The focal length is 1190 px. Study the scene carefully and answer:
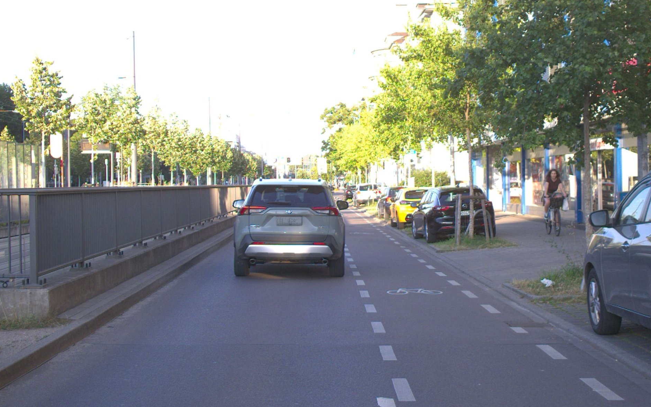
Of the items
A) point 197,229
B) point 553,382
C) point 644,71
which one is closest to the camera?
point 553,382

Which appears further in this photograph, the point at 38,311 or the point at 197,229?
the point at 197,229

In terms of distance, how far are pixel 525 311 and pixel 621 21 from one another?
4143 millimetres

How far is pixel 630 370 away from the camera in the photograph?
1031 cm

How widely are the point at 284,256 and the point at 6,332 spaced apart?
738 cm

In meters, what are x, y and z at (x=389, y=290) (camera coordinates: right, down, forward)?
(0.98, 1.30, 18.00)

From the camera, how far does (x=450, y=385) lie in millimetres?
9380

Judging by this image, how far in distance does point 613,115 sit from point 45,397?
9123 mm

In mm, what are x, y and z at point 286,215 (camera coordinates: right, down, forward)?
(-615, 183, 18751)

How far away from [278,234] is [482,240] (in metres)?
10.9

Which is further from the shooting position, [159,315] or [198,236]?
[198,236]

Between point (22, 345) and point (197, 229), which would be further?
point (197, 229)

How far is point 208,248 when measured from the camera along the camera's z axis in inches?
1010

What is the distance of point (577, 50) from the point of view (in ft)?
51.1

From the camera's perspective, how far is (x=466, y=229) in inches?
1139

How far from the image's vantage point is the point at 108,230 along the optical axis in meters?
15.9

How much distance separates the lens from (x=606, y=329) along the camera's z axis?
11834 mm

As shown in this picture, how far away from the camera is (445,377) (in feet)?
32.3

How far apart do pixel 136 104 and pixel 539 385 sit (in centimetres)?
5472

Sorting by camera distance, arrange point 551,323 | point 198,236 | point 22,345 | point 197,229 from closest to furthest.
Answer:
point 22,345 → point 551,323 → point 198,236 → point 197,229

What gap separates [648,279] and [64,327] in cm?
576

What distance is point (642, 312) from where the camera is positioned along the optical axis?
10503 mm

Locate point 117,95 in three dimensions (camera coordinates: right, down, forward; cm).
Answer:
(-915, -473, 5210)
